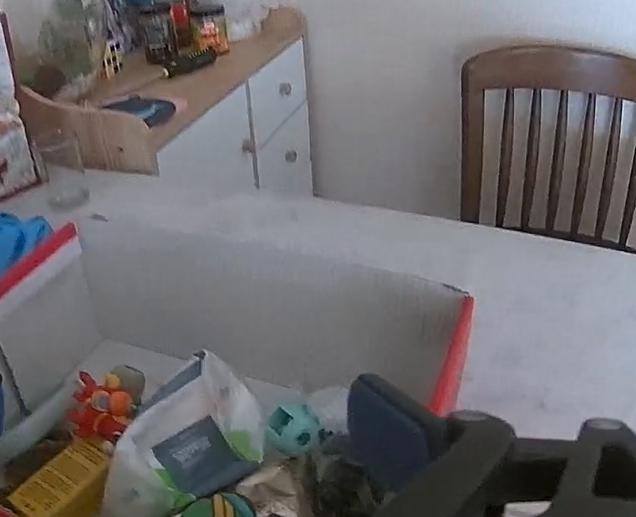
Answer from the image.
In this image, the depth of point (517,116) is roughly 1111 millimetres.
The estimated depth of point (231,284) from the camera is 400 millimetres.
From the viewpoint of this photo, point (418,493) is 75 millimetres away.
